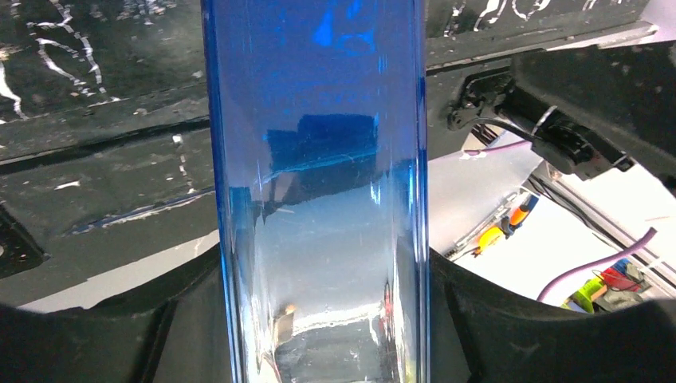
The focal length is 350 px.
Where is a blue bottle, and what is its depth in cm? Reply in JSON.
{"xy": [316, 68], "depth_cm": 8.6}
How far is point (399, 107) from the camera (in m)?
0.089
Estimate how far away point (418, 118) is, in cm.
9.0
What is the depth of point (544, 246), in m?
0.841
